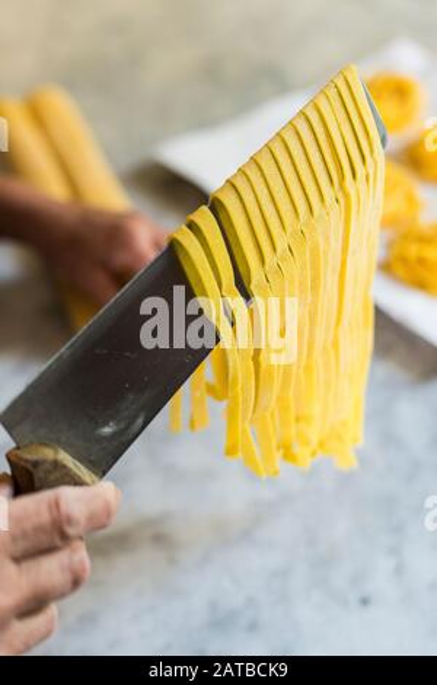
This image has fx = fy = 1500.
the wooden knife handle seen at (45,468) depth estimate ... 74.9 centimeters
